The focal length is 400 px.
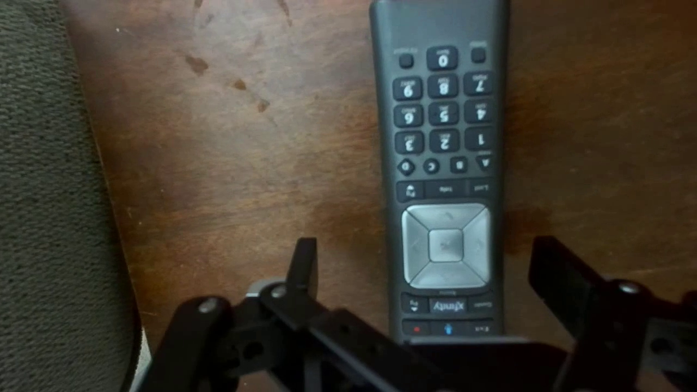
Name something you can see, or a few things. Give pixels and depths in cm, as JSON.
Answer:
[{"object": "remote control", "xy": [446, 136], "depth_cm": 15.0}]

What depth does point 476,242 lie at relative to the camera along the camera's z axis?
15.6cm

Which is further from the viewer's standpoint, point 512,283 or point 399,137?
point 512,283

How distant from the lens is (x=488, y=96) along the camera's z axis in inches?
5.78

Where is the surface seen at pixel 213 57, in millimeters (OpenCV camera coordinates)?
(-62, -64, 182)

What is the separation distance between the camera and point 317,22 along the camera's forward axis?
0.17 meters

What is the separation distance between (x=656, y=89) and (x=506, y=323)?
0.386ft

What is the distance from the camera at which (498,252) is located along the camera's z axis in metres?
0.16

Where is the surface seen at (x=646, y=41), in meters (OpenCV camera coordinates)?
(0.118, -0.062, 0.159)

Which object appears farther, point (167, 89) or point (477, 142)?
point (167, 89)

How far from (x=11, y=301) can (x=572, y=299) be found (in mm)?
214

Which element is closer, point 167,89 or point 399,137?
point 399,137

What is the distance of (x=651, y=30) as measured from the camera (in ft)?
0.52

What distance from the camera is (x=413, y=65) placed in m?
0.15

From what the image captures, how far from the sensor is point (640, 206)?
170 mm

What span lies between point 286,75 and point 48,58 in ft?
0.38

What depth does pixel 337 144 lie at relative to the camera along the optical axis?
0.18 m

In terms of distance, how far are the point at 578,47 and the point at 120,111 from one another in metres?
0.21
